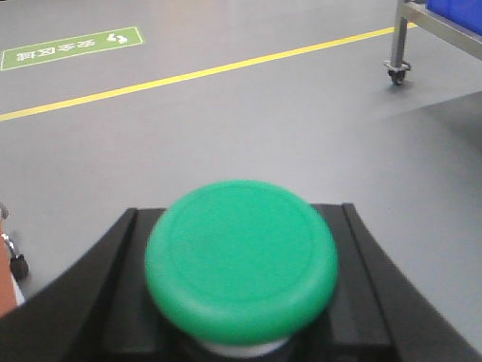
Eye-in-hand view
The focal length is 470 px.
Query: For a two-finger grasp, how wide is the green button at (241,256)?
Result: 36 mm.
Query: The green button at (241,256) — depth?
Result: 89 mm.
